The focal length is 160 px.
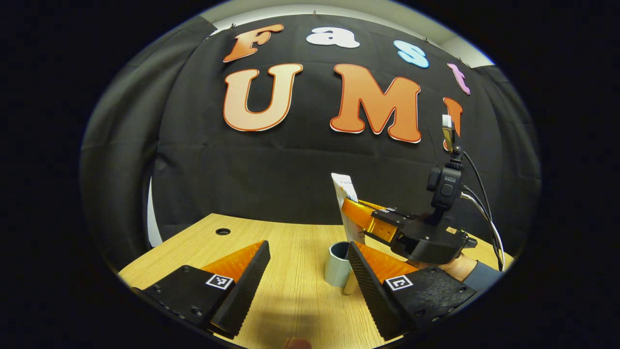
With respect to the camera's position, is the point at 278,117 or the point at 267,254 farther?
the point at 278,117

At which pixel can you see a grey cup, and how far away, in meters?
[336,265], 0.253 meters

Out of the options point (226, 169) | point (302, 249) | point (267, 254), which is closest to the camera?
point (267, 254)

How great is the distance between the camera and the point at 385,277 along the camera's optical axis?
0.240 ft

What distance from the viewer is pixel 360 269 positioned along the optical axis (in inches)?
3.92

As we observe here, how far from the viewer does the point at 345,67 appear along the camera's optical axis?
17.77 inches

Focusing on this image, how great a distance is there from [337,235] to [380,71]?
77.2 centimetres

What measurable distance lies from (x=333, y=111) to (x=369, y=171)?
0.287 m

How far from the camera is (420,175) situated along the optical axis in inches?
22.34

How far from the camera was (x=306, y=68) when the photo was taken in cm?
46.2

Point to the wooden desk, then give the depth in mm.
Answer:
(290, 243), 453 mm

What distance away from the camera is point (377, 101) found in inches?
18.89

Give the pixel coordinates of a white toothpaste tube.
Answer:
[347, 193]

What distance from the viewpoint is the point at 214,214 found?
23.80 inches

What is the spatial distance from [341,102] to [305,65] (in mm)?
233

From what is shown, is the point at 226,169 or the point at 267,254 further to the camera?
the point at 226,169

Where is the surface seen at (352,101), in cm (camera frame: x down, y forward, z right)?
(-31.5, 48.7, 15.7)

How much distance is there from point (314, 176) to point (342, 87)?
1.331 ft

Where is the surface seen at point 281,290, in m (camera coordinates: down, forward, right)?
(0.273, 0.241, -0.060)

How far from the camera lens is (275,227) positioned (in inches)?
22.15
